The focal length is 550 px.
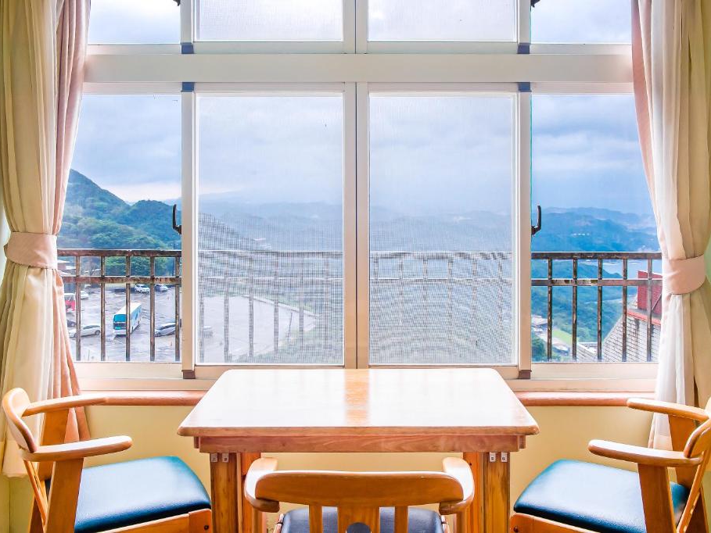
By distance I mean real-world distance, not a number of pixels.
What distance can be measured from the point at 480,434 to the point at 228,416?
2.33 feet

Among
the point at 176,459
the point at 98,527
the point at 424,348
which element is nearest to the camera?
the point at 98,527

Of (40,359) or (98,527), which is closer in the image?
(98,527)

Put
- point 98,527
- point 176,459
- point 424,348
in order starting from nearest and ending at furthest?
point 98,527
point 176,459
point 424,348

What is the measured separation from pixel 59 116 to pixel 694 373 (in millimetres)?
2634

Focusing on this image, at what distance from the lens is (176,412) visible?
2.25 meters

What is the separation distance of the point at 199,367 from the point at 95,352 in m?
0.49

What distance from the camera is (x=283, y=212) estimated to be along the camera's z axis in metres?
2.32

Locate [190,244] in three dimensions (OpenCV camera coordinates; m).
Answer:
(-0.70, -0.09, 2.28)

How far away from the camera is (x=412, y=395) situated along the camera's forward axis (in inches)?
70.7

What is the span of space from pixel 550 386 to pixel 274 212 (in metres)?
1.39

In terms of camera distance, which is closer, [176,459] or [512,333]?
[176,459]

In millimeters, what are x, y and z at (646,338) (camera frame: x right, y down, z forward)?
(1281, 315, 2445)

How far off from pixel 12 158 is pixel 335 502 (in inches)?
70.4

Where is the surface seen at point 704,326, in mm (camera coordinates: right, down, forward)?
(1327, 228, 2118)

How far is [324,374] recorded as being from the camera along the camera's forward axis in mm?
2033

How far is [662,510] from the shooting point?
4.84 ft

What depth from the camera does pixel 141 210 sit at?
2.36 metres

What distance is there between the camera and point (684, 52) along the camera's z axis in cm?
210

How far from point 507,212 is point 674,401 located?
0.96m

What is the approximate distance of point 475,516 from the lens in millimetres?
1706

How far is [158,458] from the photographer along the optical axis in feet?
6.61

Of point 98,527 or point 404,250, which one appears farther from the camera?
point 404,250
